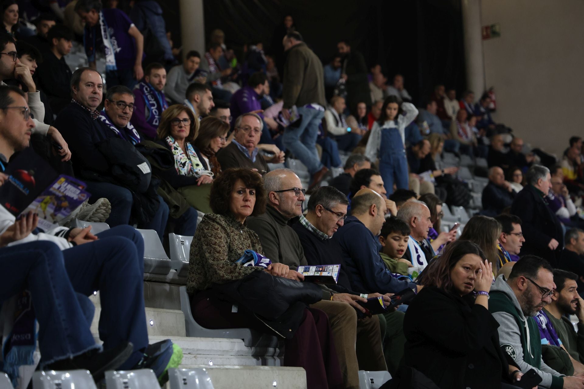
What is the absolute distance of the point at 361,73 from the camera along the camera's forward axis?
1973 centimetres

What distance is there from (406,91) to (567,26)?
11.7 feet

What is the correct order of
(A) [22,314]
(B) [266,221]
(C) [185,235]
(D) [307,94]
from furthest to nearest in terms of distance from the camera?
(D) [307,94] → (C) [185,235] → (B) [266,221] → (A) [22,314]

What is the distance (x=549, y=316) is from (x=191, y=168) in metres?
2.24

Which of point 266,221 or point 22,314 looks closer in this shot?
point 22,314

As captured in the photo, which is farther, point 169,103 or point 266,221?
point 169,103

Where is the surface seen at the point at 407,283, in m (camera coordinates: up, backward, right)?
(-0.45, -7.46, 0.58)

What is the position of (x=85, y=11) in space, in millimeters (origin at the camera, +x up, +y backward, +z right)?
(1527, -12305, -1724)

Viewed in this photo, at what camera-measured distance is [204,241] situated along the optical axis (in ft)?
19.4

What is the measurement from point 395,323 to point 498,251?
2112mm

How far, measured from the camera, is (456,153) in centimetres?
2205

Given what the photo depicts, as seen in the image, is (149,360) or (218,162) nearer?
(149,360)

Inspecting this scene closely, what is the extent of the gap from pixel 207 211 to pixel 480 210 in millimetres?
8912

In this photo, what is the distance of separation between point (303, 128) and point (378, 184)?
3545mm

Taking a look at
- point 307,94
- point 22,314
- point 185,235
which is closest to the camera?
point 22,314

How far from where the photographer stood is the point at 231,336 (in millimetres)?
6031

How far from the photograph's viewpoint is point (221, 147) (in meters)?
9.55

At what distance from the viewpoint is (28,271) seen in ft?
13.6

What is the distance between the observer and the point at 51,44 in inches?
425

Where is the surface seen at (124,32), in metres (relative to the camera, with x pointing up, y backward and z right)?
(1.39, -12.63, -1.44)

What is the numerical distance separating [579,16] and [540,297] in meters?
20.0

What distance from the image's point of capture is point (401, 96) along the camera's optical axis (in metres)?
23.1

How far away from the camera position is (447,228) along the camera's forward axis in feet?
49.6
